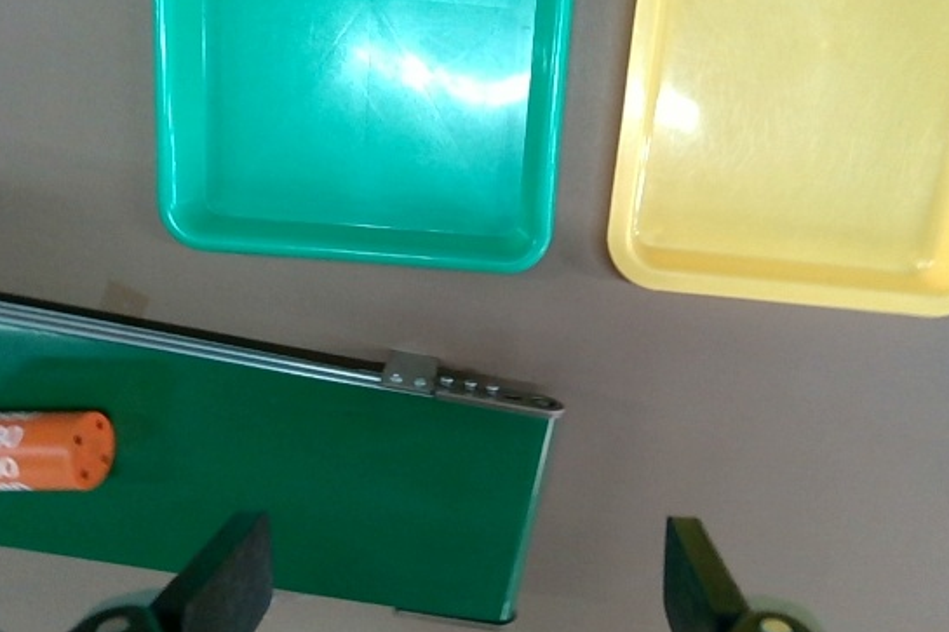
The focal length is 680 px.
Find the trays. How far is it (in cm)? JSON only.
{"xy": [366, 51], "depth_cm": 43.3}
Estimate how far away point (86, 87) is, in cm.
43.2
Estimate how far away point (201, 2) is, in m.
0.42
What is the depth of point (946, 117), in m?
0.45
